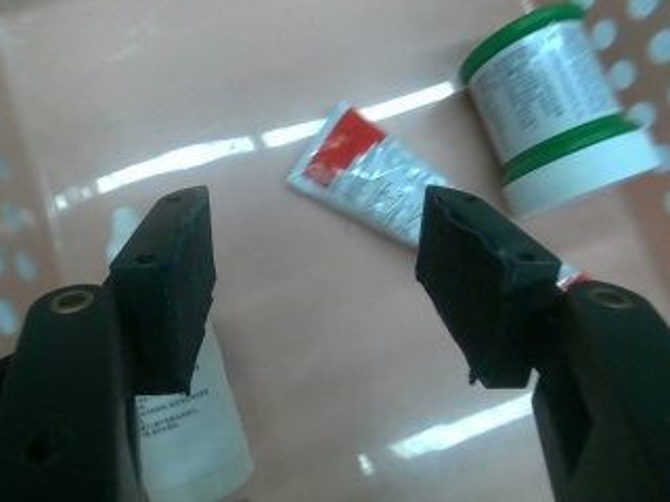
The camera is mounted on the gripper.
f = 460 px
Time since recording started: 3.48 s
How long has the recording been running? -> 3.48 s
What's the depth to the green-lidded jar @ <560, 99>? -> Approx. 13.3 centimeters
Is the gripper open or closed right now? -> Open
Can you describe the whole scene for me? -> Two dark gripper fingers reach over a pinkish, shiny container with round holes in its sides. Inside are a silvery tube with red ends, a white container with green bands, and a whitish bottle with dark printed text. Bright streaks of light reflect off the container's surface.
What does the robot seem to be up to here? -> Probably picking an item from a bin
